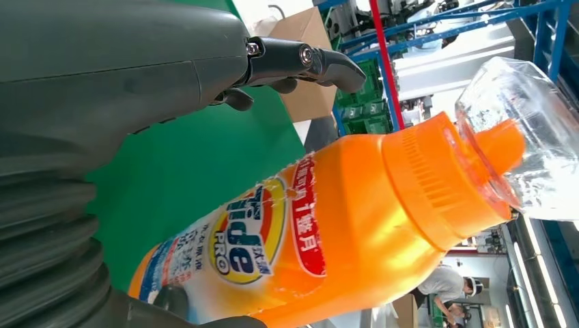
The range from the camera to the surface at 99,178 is 32.2 cm.
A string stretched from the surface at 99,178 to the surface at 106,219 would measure 4.5 cm.
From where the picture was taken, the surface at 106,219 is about 32.2 cm away.
